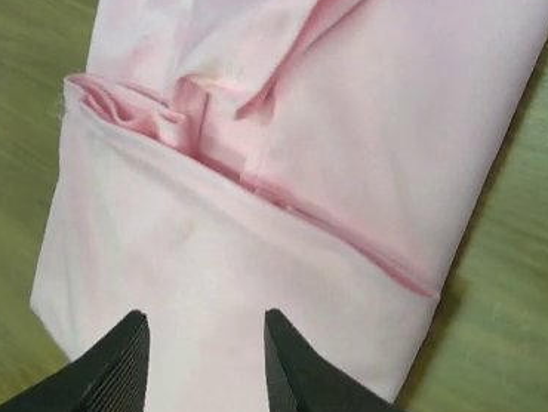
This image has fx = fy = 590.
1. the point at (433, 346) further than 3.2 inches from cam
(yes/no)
yes
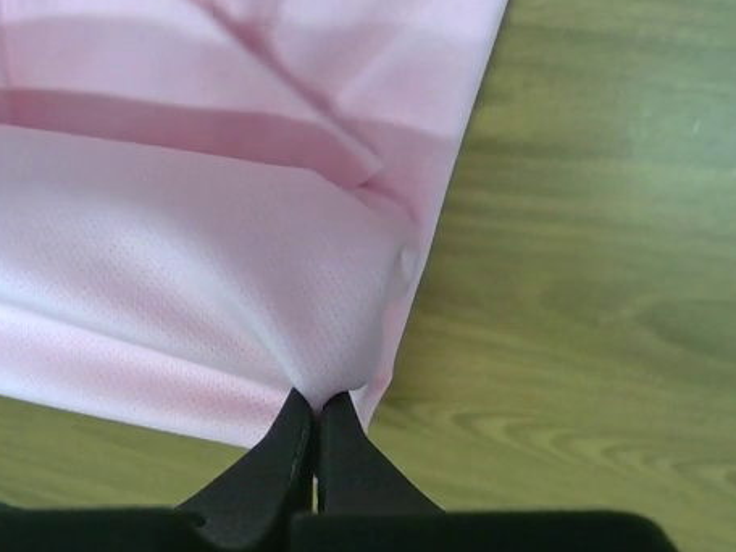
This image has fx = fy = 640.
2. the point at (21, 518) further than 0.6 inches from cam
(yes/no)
yes
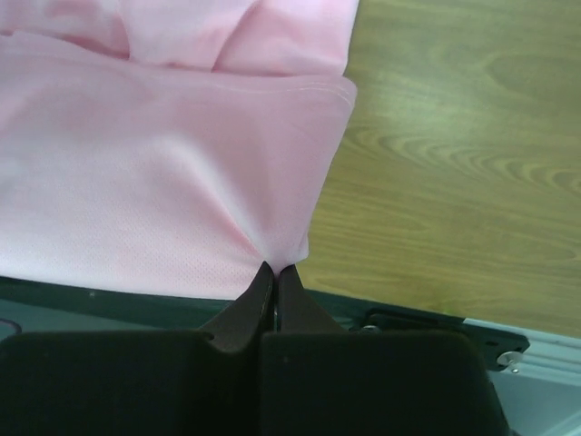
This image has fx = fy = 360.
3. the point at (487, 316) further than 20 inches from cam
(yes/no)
no
